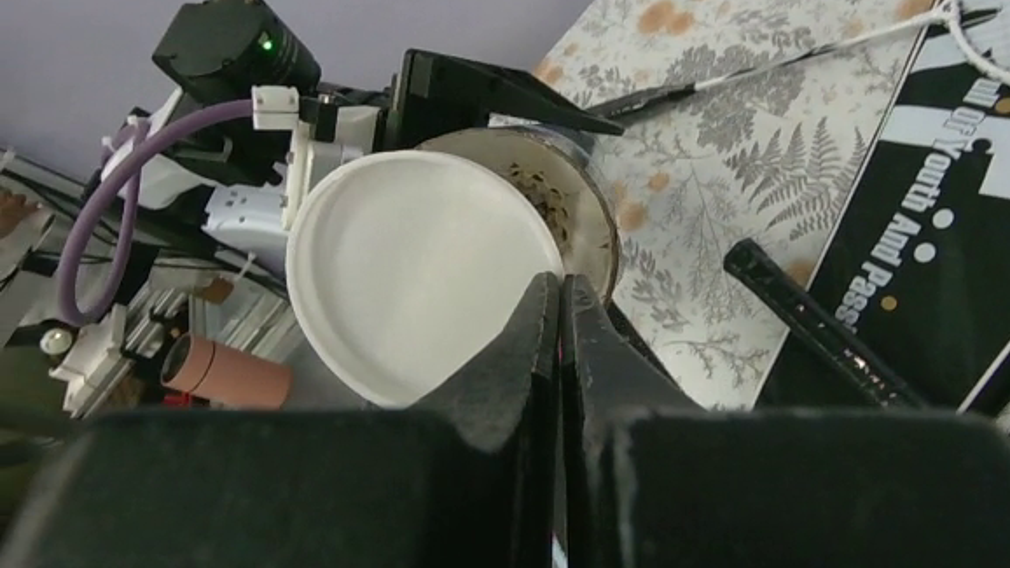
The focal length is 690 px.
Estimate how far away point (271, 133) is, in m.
0.398
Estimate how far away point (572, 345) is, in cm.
10.2
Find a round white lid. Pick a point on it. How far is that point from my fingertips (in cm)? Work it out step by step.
Where the fingertips would meet: at (558, 290), depth: about 14.9 cm
Round white lid: at (418, 284), depth: about 16.3 cm
Forward = object depth - fingertip depth = 16.3 - 14.9 = 1.4 cm
Right of the fingertips: about -3.3 cm
Down from the fingertips: about 0.0 cm
Total distance = sqrt(forward^2 + right^2 + down^2) = sqrt(1.4^2 + (-3.3)^2 + 0.0^2) = 3.6 cm
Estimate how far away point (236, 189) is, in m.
0.616
